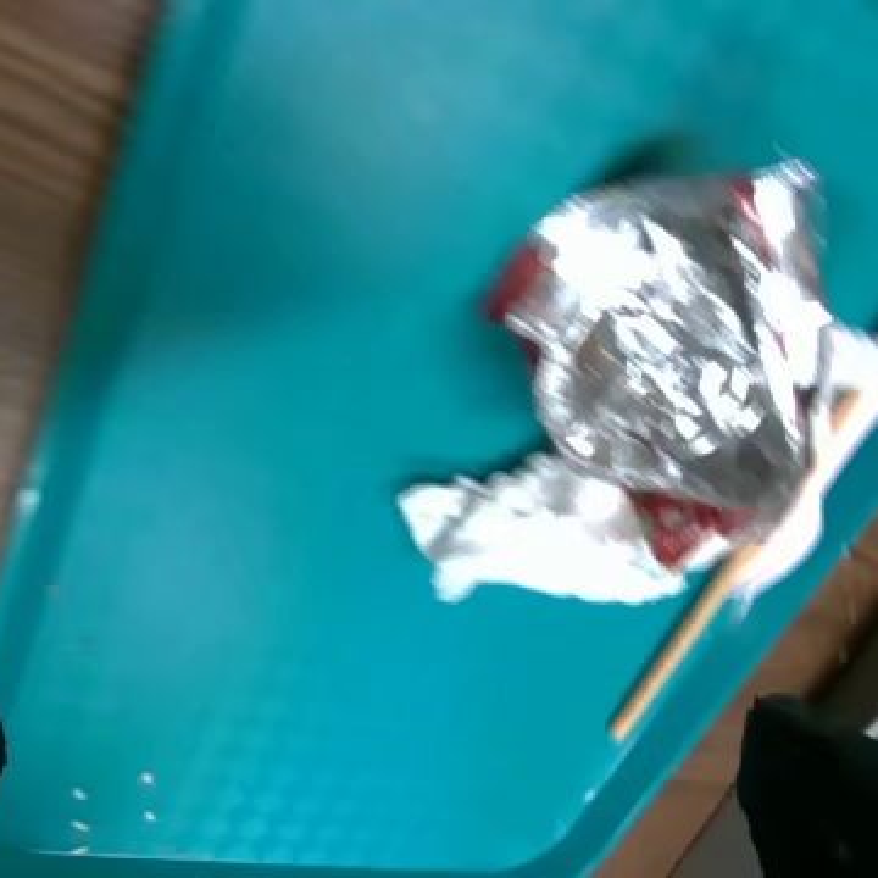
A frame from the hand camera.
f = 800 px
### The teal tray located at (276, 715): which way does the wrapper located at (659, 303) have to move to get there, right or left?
left

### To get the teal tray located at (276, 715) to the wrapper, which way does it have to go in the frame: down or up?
up

